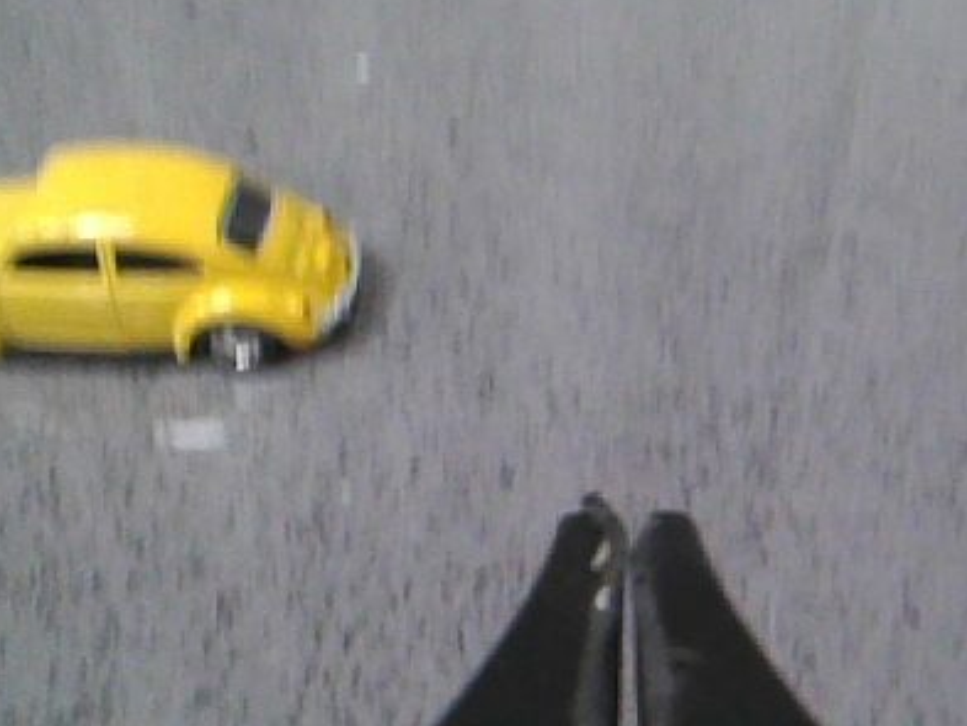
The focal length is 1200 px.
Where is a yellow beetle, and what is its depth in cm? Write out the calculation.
Pixel: (139, 247)
Endpoints: (108, 349), (110, 140)
Size in the image = √((110 - 108)² + (349 - 140)²) = 209 px
Real size ≈ 5.0 cm
Distance = focal length × real size / size in the image = 1200 × 5.0 / 209 = 28.7 cm
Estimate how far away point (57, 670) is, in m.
0.23
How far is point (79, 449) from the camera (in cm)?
26.7
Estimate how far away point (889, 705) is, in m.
0.23
